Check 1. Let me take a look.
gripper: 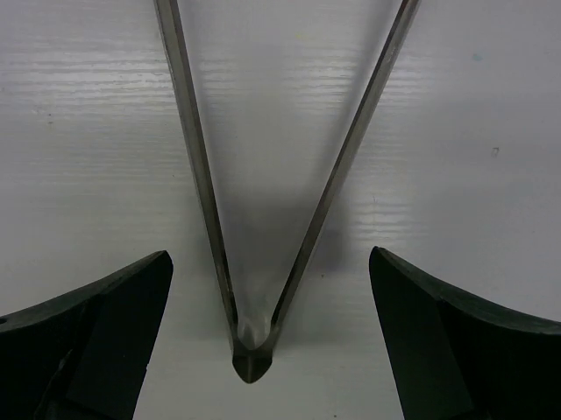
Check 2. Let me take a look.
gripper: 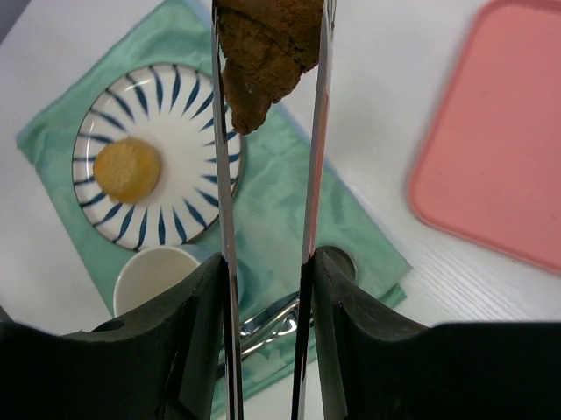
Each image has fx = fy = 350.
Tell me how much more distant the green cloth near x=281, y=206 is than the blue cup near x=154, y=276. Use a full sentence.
The difference in camera distance, the green cloth near x=281, y=206 minus the blue cup near x=154, y=276, is 5.6 cm.
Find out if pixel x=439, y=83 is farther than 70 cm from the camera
No
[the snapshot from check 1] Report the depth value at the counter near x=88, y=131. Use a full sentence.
Seen from the camera, the counter near x=88, y=131 lies at a depth of 16.0 cm.
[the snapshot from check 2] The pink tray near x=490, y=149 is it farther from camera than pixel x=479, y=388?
Yes
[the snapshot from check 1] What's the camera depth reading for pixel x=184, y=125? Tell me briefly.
Pixel x=184, y=125 has a depth from the camera of 16.0 cm.
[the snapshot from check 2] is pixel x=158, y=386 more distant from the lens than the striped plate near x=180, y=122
No
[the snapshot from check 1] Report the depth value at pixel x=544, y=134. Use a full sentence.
The estimated depth of pixel x=544, y=134 from the camera is 16.7 cm.
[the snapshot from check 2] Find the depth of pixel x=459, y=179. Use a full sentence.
From where the picture was taken, pixel x=459, y=179 is about 30.4 cm away.
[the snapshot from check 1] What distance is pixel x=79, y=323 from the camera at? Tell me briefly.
The distance between the lens and pixel x=79, y=323 is 8.2 cm.
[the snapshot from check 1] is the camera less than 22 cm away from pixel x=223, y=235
Yes
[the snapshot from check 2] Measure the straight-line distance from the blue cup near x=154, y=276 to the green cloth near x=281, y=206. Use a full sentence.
The real-world distance between the blue cup near x=154, y=276 and the green cloth near x=281, y=206 is approximately 13.0 cm.
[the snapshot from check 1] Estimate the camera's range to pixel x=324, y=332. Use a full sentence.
Relative to the camera, pixel x=324, y=332 sits at a depth of 19.2 cm.
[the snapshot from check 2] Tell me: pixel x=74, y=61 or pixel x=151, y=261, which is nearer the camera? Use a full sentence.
From the camera's viewpoint, the closer of pixel x=74, y=61 and pixel x=151, y=261 is pixel x=151, y=261.
